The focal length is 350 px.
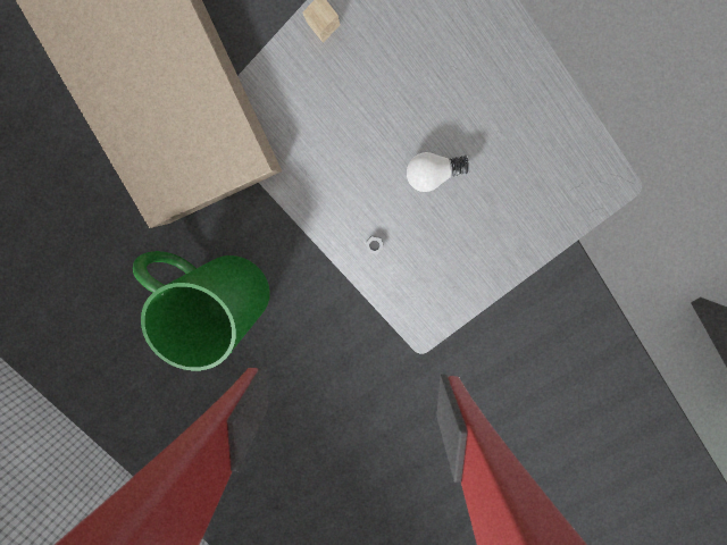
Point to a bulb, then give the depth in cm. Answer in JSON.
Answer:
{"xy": [434, 170], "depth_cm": 29.7}

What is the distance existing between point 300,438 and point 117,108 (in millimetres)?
379

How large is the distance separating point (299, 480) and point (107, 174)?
15.81 inches

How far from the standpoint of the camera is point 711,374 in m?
1.246

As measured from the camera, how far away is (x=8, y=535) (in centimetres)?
38.6

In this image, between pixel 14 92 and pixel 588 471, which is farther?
pixel 588 471

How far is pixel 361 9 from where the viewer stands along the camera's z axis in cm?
29.5

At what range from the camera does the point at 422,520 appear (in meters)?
0.443

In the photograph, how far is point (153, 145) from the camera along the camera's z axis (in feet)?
0.975

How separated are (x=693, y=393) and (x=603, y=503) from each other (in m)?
1.245

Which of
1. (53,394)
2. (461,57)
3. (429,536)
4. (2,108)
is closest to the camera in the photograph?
(461,57)

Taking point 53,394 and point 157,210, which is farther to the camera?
point 53,394

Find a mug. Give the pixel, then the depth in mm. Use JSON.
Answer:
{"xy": [195, 315], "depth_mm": 348}

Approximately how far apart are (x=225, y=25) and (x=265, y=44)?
0.037 metres

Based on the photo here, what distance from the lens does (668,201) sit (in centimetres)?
109.2

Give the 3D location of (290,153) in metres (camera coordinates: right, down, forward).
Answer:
(-0.069, -0.111, 0.328)

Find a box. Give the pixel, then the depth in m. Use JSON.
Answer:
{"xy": [157, 99], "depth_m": 0.287}

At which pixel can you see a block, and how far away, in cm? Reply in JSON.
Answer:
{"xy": [322, 18], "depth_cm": 28.0}

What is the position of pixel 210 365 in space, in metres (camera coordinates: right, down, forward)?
(-0.125, 0.075, 0.286)

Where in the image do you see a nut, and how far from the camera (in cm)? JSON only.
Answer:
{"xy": [374, 250], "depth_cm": 34.4}

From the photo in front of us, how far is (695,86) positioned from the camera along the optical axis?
1.005 m

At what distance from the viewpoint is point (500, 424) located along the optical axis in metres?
0.401
